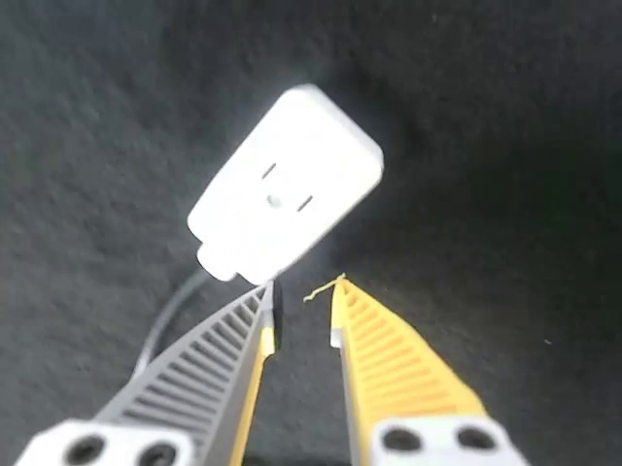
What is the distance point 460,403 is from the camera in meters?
0.082

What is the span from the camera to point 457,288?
0.442ft

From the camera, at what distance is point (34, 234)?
0.501 feet

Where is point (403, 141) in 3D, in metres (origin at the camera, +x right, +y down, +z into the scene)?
(0.029, -0.024, 0.125)

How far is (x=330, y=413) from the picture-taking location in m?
0.155

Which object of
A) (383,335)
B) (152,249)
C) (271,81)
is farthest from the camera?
(152,249)

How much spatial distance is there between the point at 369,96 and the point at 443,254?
0.051 metres

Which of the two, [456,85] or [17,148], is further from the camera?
[17,148]

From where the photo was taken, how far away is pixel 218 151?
0.439 ft

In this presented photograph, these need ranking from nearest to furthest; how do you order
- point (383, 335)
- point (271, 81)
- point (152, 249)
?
point (383, 335)
point (271, 81)
point (152, 249)

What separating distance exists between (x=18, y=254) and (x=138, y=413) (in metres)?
0.106

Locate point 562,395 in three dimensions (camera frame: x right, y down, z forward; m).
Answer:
(0.083, 0.053, 0.140)

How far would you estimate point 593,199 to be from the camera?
0.121 m

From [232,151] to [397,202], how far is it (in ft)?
0.169

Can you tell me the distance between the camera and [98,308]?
157 millimetres

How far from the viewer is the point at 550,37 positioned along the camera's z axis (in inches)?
4.41

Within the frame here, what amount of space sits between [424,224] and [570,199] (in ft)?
0.130

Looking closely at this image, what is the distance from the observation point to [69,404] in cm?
17.4

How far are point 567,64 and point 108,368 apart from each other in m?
0.176

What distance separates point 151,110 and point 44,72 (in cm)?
3.5

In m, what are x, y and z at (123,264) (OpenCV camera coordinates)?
(-0.060, 0.013, 0.150)

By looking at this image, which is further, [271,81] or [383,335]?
[271,81]
